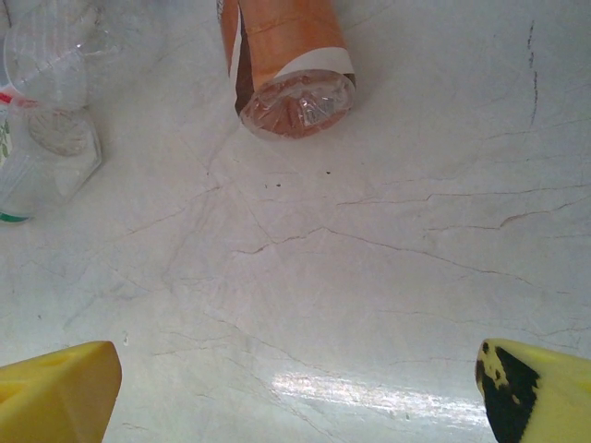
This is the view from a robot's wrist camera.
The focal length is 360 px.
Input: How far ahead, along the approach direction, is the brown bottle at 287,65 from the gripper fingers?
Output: 9.3 cm.
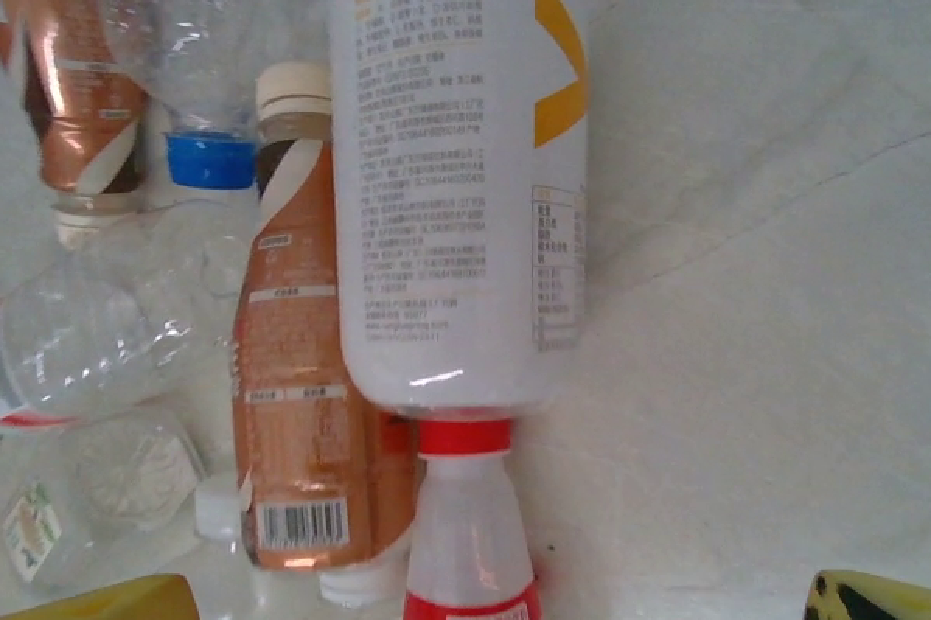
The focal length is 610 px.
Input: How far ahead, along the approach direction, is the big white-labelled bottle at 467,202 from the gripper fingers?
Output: 7.1 cm.
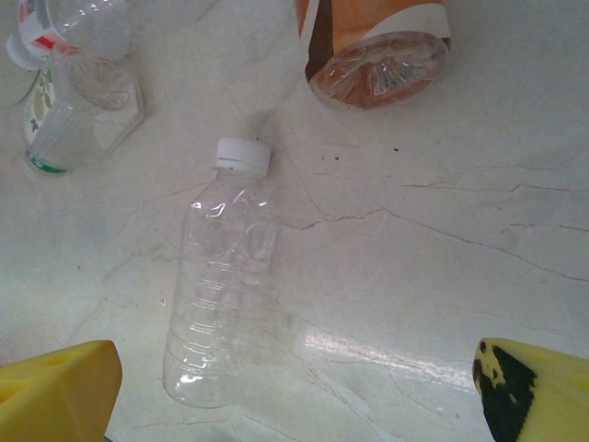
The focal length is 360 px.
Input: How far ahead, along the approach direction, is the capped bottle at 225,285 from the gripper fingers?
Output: 13.9 cm.
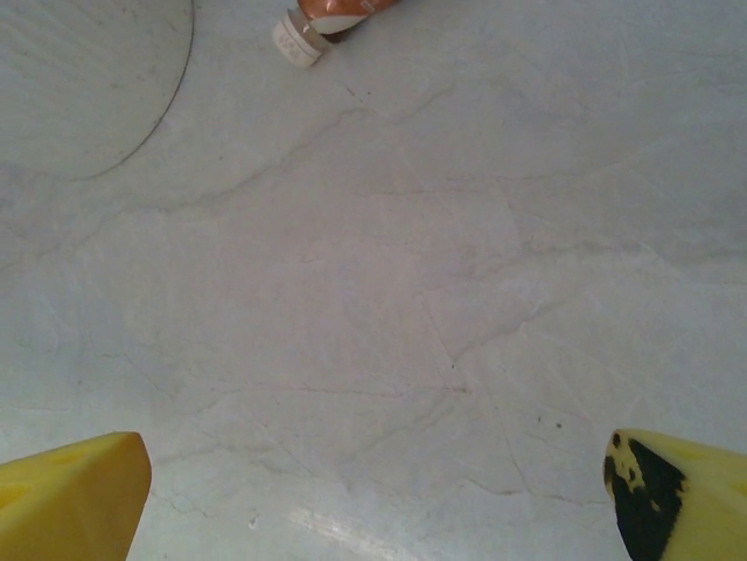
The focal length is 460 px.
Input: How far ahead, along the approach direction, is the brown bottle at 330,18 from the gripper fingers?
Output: 25.3 cm.
